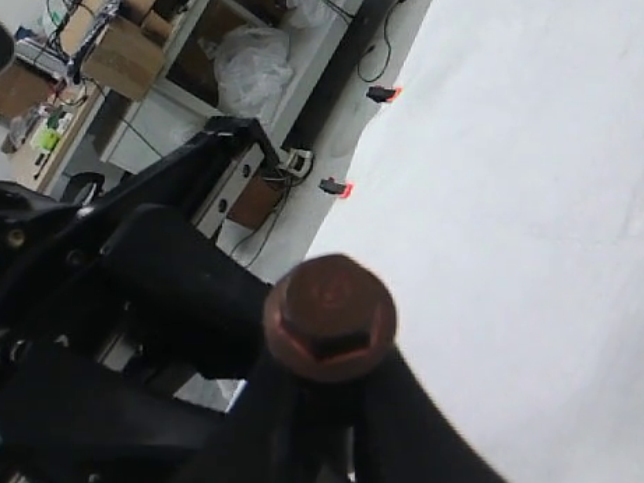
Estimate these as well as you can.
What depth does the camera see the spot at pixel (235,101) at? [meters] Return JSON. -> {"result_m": 2.605}
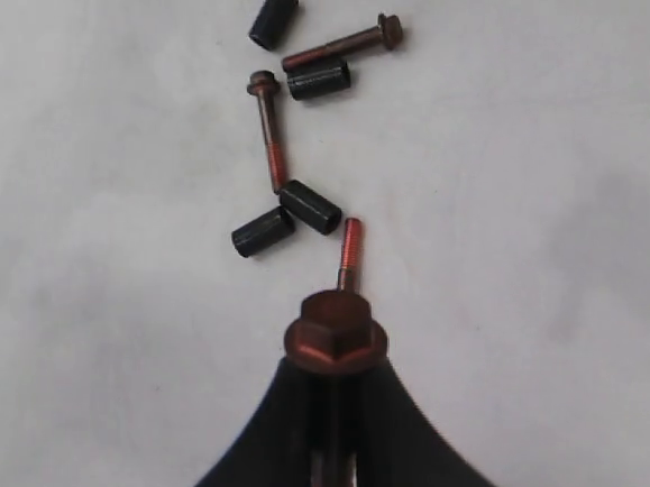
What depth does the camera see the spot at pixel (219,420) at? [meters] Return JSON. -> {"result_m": 0.324}
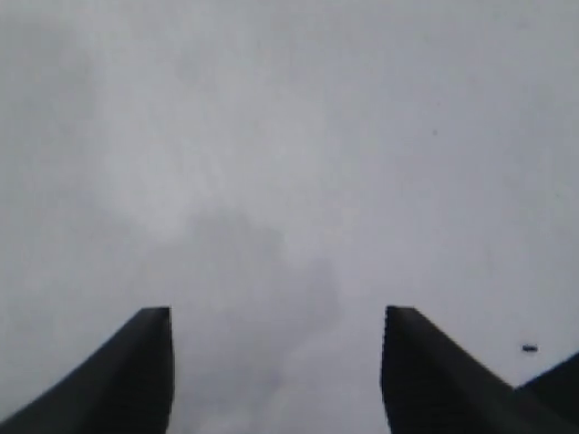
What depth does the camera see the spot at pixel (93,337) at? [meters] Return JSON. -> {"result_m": 0.155}
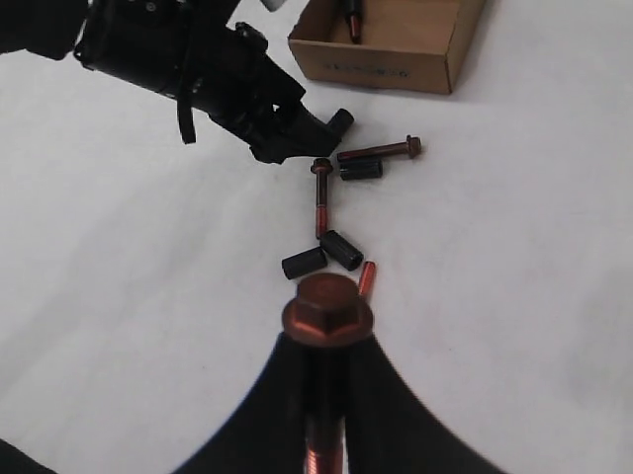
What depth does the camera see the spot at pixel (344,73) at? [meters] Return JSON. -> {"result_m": 0.460}
